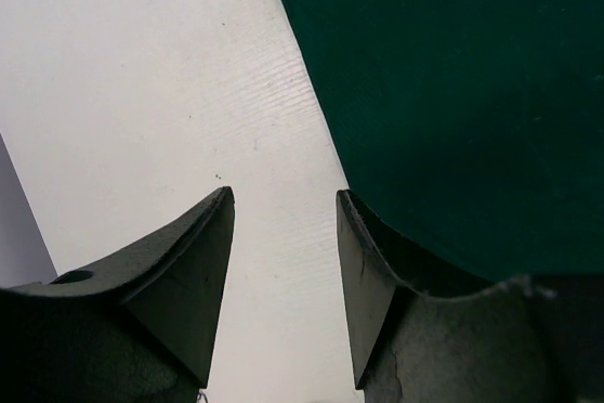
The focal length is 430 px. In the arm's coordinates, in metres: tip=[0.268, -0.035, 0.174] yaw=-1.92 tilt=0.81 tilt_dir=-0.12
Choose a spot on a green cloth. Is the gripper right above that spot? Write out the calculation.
Green cloth: at (469, 18)
Where the gripper would land: (347, 149)
Error right in the image ≈ 0.077 m
Error up in the image ≈ 0.087 m
Image right, in the arm's axes = (cos(yaw), sin(yaw)) = (cos(-1.92), sin(-1.92)) = (-0.342, -0.940)
Image up, in the arm's axes = (-sin(yaw), cos(yaw)) = (0.940, -0.342)
Move = error right × image right + error up × image up = 0.077 × (-0.342, -0.940) + 0.087 × (0.940, -0.342) = (0.055, -0.102) m
New position = tip + move = (0.268, -0.035) + (0.055, -0.102) = (0.323, -0.137) m
Length of the move = √(0.055² + (-0.102)²) = 0.116 m
Lined up (within 0.02 m)? 0.116 ≥ 0.02, so no
